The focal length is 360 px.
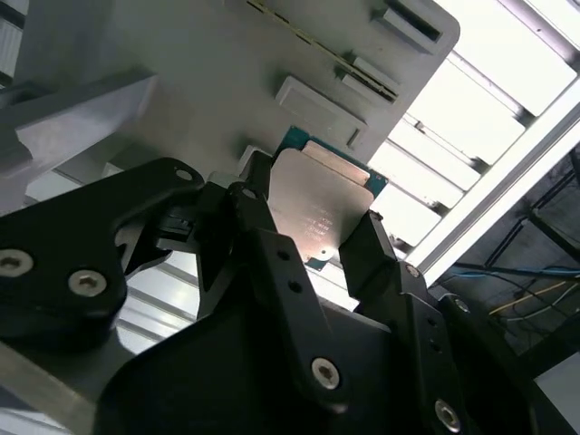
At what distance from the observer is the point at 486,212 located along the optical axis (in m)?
0.260

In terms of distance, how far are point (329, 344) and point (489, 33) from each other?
0.221 m

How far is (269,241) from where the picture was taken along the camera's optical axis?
88 millimetres

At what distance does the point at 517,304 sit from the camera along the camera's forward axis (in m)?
1.377

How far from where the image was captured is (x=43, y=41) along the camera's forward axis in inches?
8.13

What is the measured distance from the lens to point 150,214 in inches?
3.63

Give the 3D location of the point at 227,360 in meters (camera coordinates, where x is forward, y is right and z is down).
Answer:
(0.065, -0.011, 0.026)

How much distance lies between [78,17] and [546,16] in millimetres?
267

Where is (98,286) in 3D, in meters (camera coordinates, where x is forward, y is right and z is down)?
(0.062, -0.033, 0.012)

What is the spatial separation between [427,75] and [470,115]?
1.73 inches

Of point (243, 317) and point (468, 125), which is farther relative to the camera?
point (468, 125)

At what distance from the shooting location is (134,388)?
0.054m

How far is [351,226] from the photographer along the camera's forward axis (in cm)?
14.6

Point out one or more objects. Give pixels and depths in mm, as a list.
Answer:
- cpu [322, 194]: 139 mm

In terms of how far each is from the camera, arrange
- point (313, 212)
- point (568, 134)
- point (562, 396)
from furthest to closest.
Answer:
point (562, 396) → point (568, 134) → point (313, 212)

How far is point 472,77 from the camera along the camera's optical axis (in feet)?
0.720

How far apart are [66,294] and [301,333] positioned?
0.041 meters

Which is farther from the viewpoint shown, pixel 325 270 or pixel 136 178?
pixel 325 270
